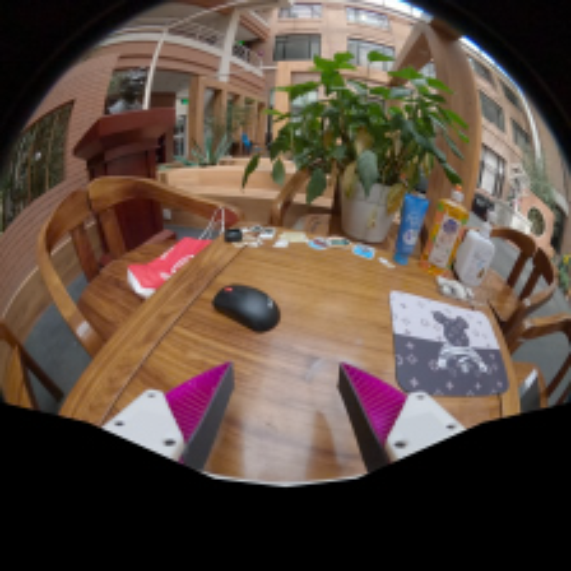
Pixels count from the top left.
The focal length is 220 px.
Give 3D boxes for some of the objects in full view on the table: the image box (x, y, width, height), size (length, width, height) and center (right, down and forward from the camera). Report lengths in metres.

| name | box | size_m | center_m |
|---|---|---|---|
| black computer mouse | [212, 286, 68, 45] | [0.093, 0.046, 0.029] | [-0.053, 0.031, 0.303] |

